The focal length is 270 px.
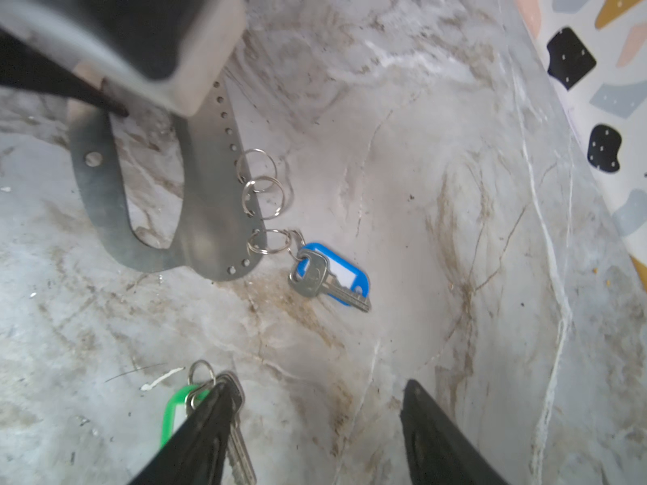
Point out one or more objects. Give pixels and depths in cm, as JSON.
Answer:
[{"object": "blue tag", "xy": [330, 273], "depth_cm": 16.3}, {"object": "green tag", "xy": [175, 414], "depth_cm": 12.6}]

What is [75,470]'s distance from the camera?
113 mm

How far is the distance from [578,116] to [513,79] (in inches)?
4.30

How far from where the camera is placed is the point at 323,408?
15.1 centimetres

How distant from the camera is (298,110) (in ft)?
0.601

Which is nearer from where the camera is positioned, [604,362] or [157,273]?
[157,273]

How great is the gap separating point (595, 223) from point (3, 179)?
0.430 metres

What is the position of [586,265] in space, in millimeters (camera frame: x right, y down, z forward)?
(232, 19, 246)

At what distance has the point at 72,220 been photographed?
130 millimetres

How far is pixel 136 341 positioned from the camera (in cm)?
12.9

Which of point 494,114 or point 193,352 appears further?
point 494,114

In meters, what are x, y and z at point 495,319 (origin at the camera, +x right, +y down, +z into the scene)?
(0.124, 0.053, 0.201)

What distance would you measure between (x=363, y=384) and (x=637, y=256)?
342 millimetres

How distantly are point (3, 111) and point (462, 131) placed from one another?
0.959 feet

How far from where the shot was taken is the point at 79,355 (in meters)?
0.121

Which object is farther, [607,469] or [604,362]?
[604,362]

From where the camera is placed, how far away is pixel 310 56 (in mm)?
195

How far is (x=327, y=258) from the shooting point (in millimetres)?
163
